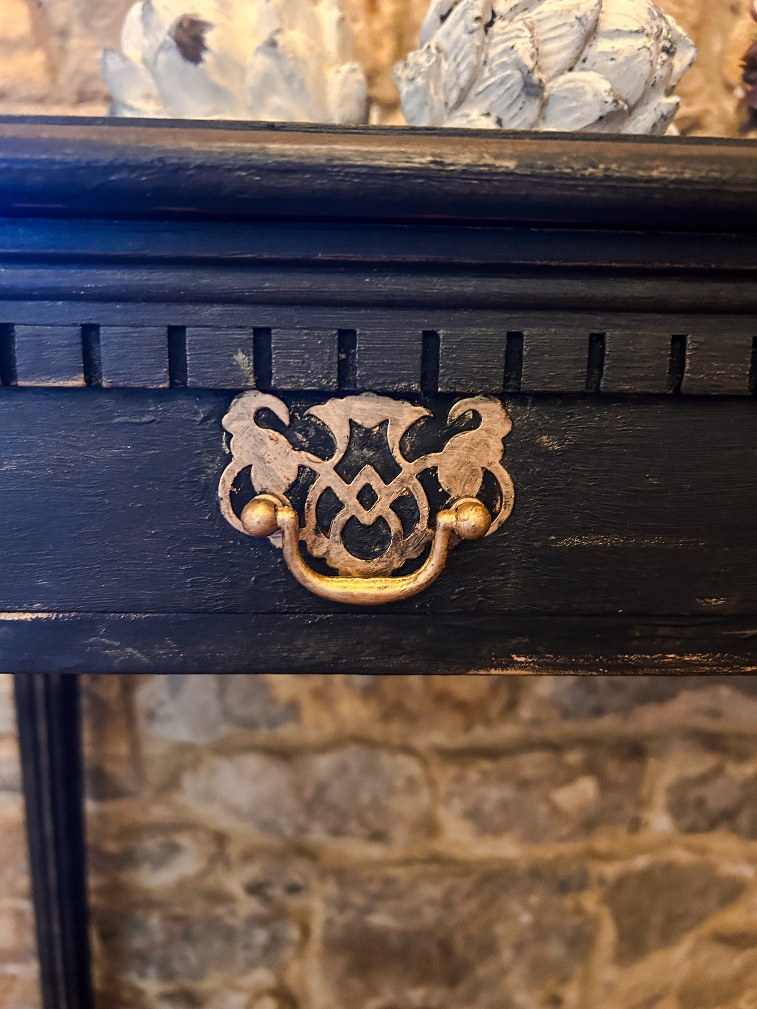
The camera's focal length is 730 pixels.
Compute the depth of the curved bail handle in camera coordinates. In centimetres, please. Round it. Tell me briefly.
27 centimetres from the camera.

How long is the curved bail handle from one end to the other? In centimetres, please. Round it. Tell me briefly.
Looks like 9 centimetres.

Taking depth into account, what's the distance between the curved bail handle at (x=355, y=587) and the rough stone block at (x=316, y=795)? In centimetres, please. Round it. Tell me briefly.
Best guess: 37 centimetres.

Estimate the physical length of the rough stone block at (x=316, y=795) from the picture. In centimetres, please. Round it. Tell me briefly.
I'd put the rough stone block at (x=316, y=795) at 19 centimetres.

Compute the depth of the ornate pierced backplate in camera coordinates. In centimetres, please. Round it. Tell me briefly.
27 centimetres.

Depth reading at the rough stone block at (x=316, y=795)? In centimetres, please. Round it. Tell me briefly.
It's roughly 58 centimetres from the lens.

